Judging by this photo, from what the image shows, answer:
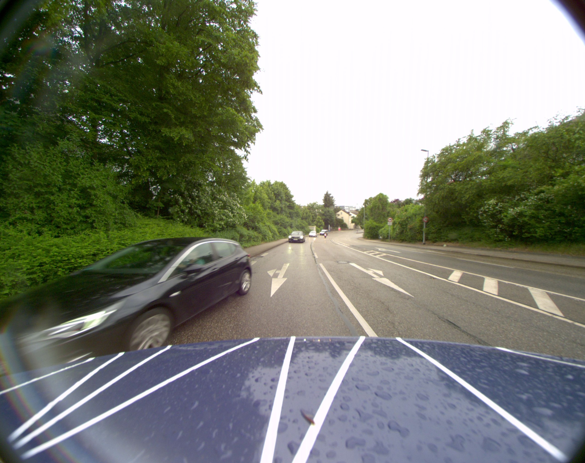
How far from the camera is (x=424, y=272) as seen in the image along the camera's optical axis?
8036mm

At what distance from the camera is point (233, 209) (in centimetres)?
1417

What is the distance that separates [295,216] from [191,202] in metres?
53.6

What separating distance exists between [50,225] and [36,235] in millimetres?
393

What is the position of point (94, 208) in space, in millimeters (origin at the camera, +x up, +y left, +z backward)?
(712, 5579, -5742)

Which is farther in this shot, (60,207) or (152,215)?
(152,215)

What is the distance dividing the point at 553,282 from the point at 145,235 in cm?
1401

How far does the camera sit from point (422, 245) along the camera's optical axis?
76.4ft

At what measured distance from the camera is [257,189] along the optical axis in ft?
125

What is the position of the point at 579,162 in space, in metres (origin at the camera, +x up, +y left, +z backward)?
(3.91, -15.83, -11.38)

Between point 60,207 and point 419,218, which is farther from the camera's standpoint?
point 419,218

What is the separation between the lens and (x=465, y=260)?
1199cm

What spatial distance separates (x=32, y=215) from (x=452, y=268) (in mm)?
14015

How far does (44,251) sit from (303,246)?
17.4 metres

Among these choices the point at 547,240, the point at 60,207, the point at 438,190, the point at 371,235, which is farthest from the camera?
the point at 371,235

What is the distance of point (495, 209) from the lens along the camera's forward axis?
47.0 ft

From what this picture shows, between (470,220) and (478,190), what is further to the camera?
(470,220)

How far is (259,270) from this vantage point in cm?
897

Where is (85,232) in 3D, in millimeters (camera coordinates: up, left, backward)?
(21, 5860, -5784)

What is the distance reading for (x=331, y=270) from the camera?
8675 mm

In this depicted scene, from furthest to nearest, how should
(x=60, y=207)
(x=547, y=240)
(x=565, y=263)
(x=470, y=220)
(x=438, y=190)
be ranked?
(x=438, y=190) > (x=470, y=220) > (x=547, y=240) > (x=565, y=263) > (x=60, y=207)

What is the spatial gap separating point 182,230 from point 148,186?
402cm

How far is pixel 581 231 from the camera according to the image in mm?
10509
